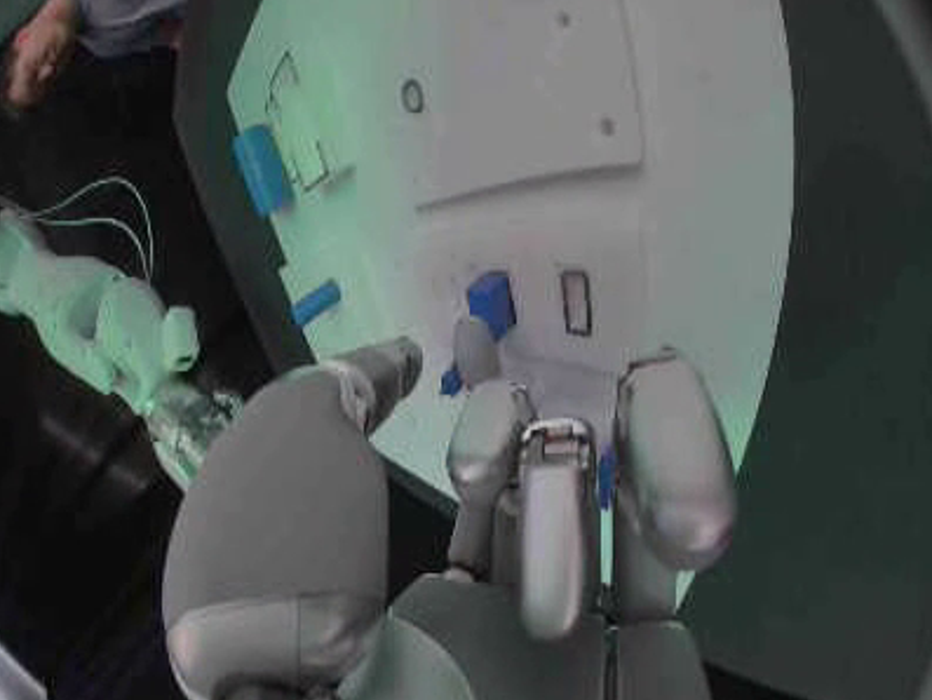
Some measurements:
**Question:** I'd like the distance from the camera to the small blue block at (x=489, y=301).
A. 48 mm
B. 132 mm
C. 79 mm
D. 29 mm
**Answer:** B.

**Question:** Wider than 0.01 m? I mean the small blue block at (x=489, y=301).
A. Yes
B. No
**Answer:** A.

